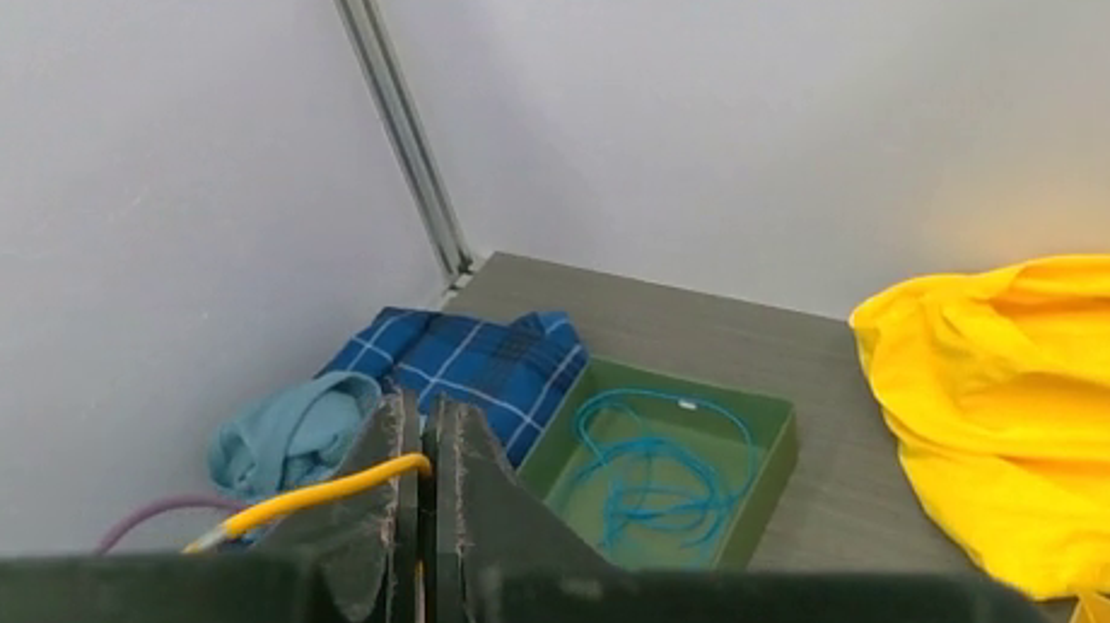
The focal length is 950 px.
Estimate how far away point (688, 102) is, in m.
0.80
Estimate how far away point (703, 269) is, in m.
0.93
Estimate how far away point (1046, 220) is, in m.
0.68
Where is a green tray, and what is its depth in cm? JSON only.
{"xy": [553, 467], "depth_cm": 81.7}
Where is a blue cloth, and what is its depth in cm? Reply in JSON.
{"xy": [515, 370], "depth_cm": 85.8}
